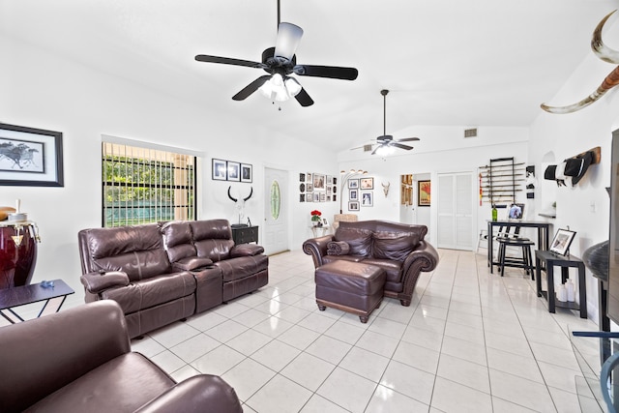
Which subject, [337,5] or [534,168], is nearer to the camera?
[337,5]

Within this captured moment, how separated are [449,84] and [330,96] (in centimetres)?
184

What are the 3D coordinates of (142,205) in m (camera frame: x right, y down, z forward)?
(-2.48, -0.01, 3.78)

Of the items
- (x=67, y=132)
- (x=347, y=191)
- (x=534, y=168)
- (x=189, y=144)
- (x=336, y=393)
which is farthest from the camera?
(x=347, y=191)

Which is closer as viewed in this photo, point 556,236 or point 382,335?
point 382,335

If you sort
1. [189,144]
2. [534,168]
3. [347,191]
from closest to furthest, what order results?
[189,144]
[534,168]
[347,191]

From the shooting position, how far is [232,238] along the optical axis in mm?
4293

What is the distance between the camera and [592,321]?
8.64 ft

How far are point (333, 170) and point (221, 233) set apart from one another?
16.6 feet

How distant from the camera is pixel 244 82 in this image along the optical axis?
3623 mm

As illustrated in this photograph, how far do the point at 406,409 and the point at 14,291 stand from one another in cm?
310

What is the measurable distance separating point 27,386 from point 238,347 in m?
1.35

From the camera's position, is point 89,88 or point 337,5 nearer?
point 337,5

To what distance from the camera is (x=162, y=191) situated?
13.2 ft

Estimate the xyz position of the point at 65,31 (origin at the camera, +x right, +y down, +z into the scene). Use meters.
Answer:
(-2.42, -1.74, 2.52)

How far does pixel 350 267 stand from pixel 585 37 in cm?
328

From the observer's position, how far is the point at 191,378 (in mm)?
865

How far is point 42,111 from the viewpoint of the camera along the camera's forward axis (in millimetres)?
2762

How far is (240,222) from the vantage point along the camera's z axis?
16.3ft

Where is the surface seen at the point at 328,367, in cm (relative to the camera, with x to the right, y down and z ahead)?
(15, 125, 198)

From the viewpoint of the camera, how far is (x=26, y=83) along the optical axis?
105 inches

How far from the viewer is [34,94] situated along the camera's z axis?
2.71 metres

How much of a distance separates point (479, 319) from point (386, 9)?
10.7ft
